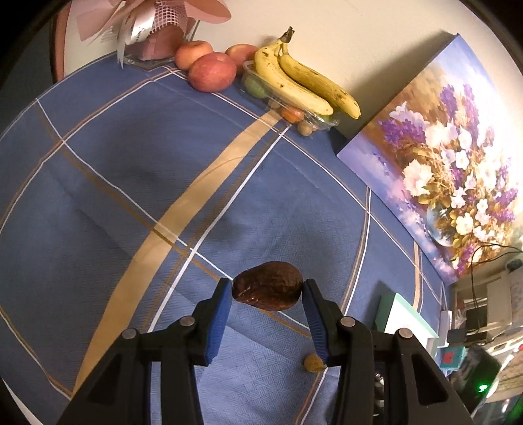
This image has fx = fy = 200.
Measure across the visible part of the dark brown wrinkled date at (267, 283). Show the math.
True size ≈ 2.9 cm
Endpoints: (265, 309), (269, 261)
Size in pixels = √((269 − 265)² + (309 − 261)²) = 48 px
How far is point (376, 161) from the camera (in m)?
0.317
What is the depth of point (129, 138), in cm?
18.2
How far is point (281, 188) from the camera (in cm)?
25.1
